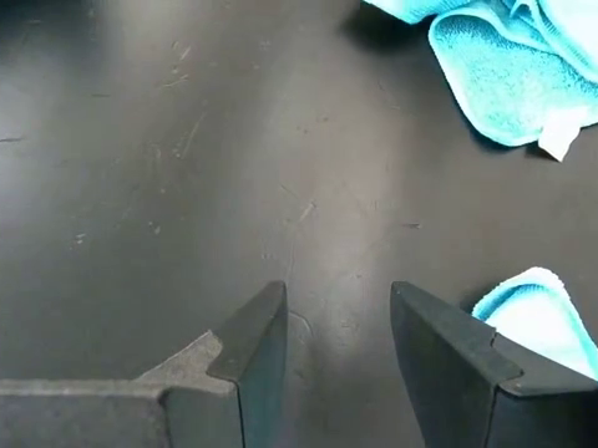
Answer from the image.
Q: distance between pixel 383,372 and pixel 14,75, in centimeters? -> Around 26.0 cm.
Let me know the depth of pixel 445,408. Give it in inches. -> It's roughly 2.9 in from the lens.
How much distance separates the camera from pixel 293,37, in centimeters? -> Depth: 24.4 cm.
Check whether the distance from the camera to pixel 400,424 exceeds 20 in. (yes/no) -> no
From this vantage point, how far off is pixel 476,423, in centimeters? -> 6.3 cm, roughly.
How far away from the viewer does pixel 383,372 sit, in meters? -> The camera is 0.195 m from pixel 383,372.
